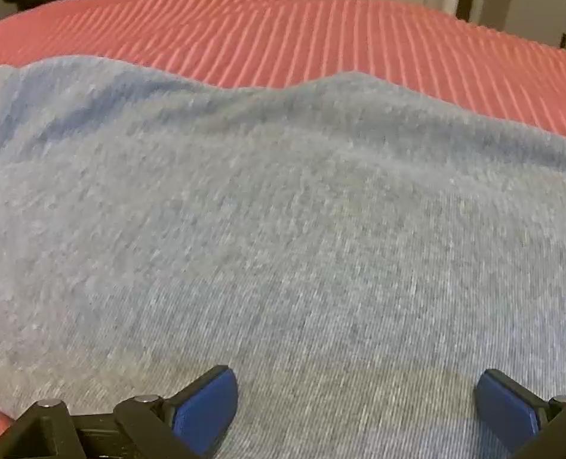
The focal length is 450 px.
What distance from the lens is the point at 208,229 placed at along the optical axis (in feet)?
0.66

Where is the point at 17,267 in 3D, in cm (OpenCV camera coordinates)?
(-13.1, 1.5, 18.9)

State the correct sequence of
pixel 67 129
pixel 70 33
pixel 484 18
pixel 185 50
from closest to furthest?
pixel 67 129
pixel 185 50
pixel 70 33
pixel 484 18

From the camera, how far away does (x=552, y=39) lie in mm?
1116

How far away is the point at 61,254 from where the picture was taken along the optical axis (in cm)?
19.3

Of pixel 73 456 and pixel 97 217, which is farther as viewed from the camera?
pixel 97 217

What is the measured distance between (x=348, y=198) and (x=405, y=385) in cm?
9.6

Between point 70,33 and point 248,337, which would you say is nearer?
point 248,337

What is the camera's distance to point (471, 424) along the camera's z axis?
134 millimetres

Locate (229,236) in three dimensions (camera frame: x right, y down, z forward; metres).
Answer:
(-0.024, 0.003, 0.198)

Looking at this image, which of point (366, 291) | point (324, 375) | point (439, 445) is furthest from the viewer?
point (366, 291)

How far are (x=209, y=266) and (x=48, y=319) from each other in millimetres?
75

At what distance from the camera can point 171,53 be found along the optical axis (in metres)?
0.35

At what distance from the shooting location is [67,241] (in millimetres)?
199

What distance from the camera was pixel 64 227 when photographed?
0.674 feet

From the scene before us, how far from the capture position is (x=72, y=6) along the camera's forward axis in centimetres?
49.5

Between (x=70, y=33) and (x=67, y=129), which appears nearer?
(x=67, y=129)

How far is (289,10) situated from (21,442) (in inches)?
17.52

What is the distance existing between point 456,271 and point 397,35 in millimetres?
287

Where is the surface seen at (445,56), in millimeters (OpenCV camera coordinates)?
(137, -156, 354)

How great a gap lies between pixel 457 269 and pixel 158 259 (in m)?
0.13

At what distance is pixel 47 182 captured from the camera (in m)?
0.23

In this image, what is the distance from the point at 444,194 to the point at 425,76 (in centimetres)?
15.3
